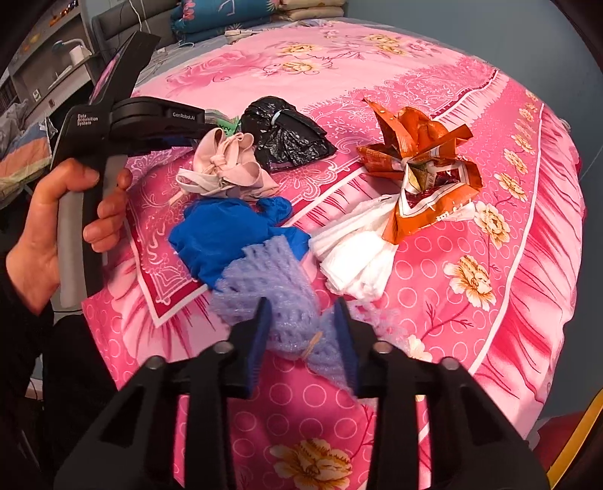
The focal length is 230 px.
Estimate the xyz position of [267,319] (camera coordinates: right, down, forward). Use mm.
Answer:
(-17, 35, 105)

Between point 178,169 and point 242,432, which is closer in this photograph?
point 242,432

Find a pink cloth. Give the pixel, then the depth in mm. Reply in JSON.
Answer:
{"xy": [225, 166], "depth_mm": 160}

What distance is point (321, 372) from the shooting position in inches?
4.70

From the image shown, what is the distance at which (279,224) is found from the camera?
0.180 m

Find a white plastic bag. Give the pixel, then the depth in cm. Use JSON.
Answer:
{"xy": [354, 252], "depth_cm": 14.5}

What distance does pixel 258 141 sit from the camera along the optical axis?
209 mm

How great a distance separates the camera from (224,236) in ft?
0.478

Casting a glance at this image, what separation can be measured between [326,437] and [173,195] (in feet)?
0.809

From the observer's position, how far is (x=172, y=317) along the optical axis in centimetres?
14.2

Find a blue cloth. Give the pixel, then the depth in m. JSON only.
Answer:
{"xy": [222, 234], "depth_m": 0.146}

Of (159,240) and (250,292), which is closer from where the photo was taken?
(250,292)

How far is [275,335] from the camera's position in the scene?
118 millimetres

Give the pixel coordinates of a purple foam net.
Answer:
(279, 286)

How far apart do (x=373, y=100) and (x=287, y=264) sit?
30.4cm

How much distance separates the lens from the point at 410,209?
143mm

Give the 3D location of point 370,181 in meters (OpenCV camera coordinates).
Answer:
(0.063, -0.059, 0.204)

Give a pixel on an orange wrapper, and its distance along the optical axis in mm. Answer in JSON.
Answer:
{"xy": [418, 158], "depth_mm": 145}

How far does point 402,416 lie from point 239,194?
160mm

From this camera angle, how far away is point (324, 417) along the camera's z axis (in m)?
0.110

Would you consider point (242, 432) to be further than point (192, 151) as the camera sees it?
No

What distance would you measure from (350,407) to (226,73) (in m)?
0.610
